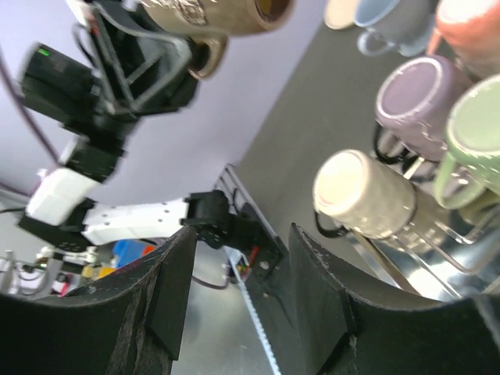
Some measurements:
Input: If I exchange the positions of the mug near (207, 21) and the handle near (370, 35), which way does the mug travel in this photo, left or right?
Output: Right
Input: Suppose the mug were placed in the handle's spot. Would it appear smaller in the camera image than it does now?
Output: Yes
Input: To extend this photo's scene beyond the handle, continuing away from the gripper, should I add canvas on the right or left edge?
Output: Right
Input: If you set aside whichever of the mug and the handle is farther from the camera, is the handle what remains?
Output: No
